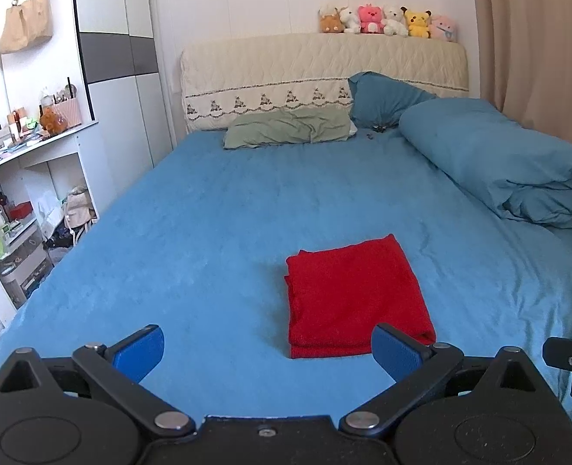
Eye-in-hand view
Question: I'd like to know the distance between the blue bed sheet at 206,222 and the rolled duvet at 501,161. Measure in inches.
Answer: 32.6

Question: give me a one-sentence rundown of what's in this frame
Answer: A bedroom seen from above a black gripper with blue pads, with a red folded cloth on a blue-covered bed, pillows and bunched blue bedding toward the back, and a row of plush toys along the top of the headboard.

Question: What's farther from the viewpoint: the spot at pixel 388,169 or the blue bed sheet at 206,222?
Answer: spot at pixel 388,169

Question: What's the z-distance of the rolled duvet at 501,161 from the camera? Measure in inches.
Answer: 29.0

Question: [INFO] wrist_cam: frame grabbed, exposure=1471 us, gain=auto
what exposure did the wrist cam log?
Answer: 1471 us

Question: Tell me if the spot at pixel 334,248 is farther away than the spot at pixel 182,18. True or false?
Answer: false

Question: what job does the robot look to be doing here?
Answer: Probably folding a red cloth

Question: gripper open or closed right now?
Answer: It's open, with a wide gap between the blue pads.

